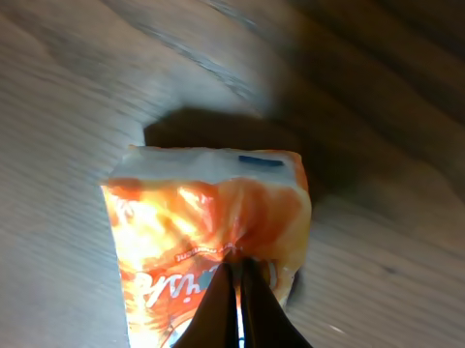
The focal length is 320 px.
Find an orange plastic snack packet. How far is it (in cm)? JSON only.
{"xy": [203, 202], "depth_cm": 8.2}
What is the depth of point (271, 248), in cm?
8.7
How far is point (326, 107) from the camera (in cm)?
8.3
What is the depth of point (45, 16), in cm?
8.4
